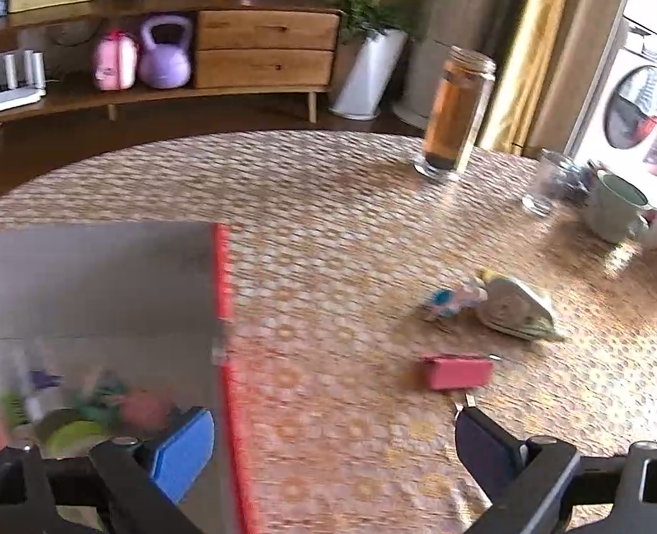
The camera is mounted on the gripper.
direct distance the surface at (60, 32)–the surface at (310, 253): 67.7 in
3D distance between the surface at (90, 235) and the surface at (224, 42): 56.4 in
estimated depth of the surface at (126, 313): 13.2 in
camera range to the surface at (90, 235): 11.4 in
range the surface at (540, 192) to the surface at (126, 313): 20.9 in
